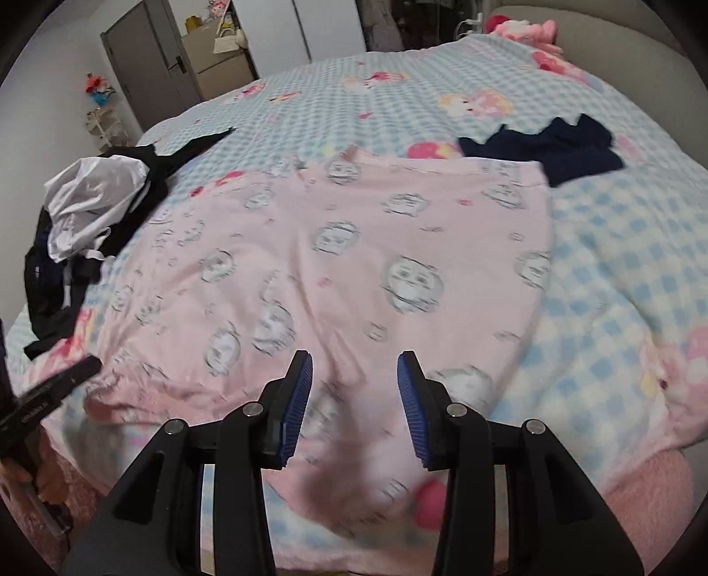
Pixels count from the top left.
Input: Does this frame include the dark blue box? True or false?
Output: false
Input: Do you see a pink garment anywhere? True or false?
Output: true
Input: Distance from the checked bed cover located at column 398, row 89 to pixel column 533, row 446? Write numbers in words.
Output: seventy centimetres
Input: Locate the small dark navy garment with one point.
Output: column 552, row 145
